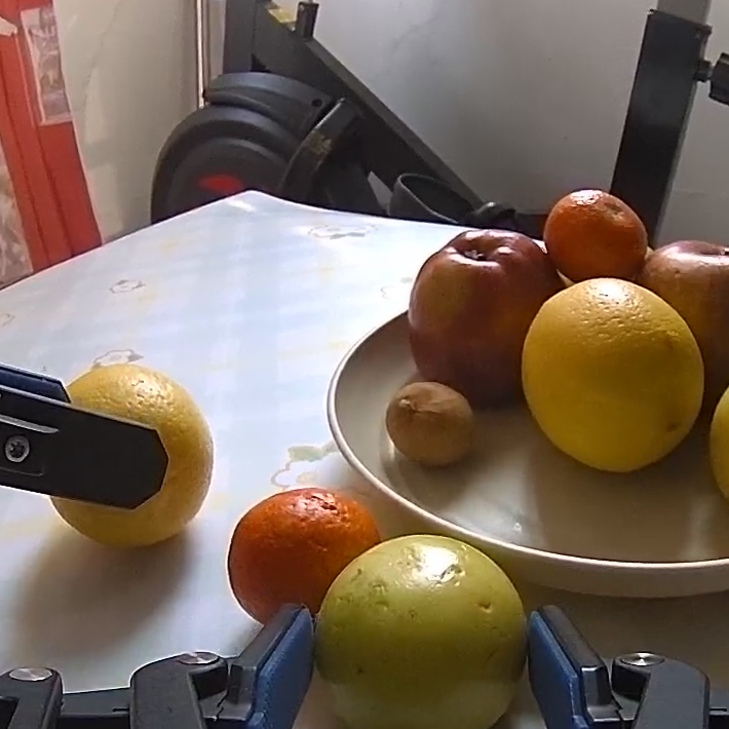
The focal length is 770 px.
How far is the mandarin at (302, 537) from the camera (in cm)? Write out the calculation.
True size ≈ 3.9 cm
Edges: (240, 606), (342, 494)
Apparent size = √((342 - 240)² + (606 - 494)²) = 151 px
Distance from the camera = focal length × true size / apparent size = 770 × 3.9 / 151 = 19.9 cm
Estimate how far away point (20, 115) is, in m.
0.734
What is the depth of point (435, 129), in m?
1.166
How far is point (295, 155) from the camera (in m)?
0.932
